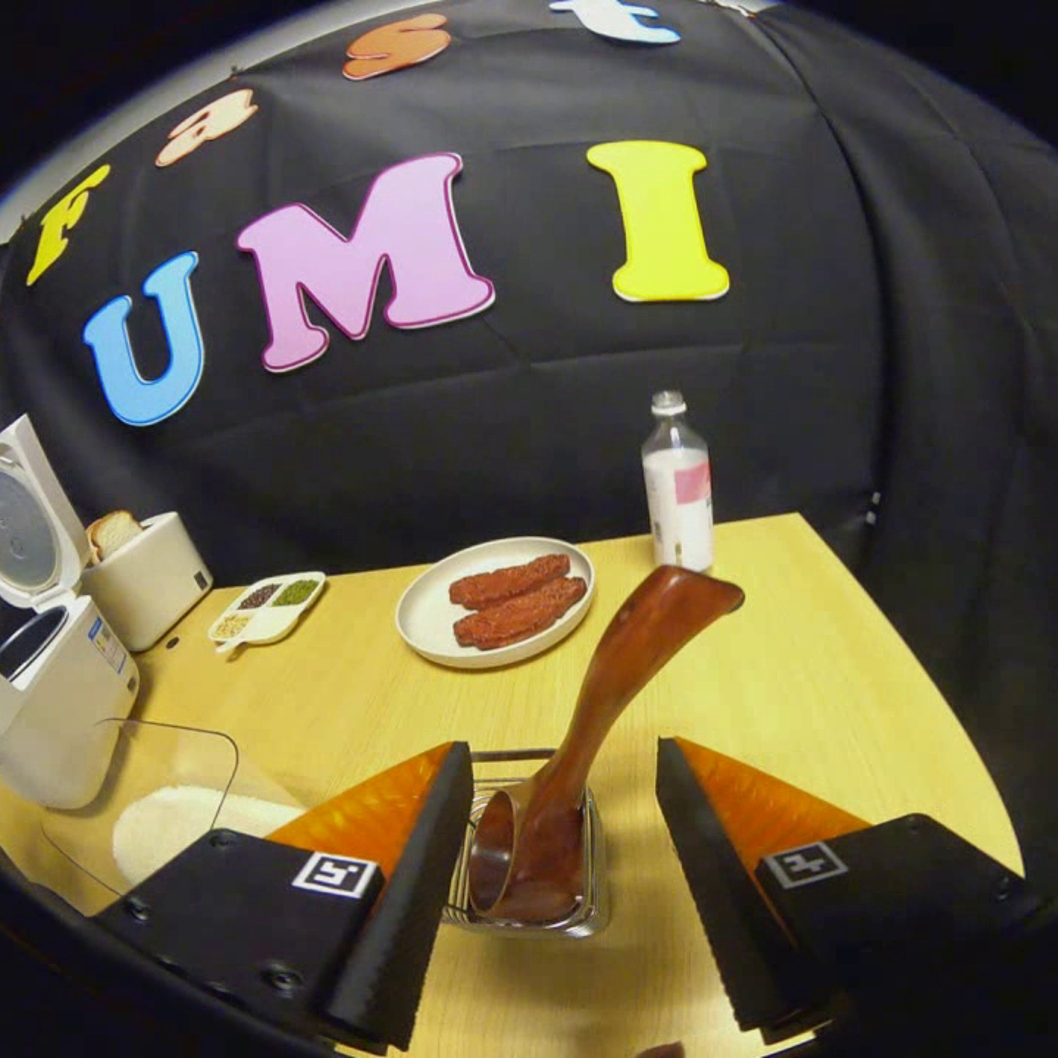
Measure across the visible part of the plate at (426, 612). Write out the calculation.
True span ≈ 20.3 cm
Opposite edges: (399, 635), (592, 571)
Span in the image = sqrt((592 - 399)^2 + (635 - 571)^2) = 203 px
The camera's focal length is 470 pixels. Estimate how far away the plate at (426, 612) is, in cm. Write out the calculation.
Depth = focal length * true span / span in the image = 470 * 20.3 / 203 = 47.0 cm
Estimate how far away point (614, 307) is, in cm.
53.9
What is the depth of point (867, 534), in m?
0.702
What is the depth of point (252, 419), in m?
0.601
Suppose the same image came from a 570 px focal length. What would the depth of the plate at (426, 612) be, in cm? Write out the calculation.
Depth = focal length * true span / span in the image = 570 * 20.3 / 203 = 57.0 cm
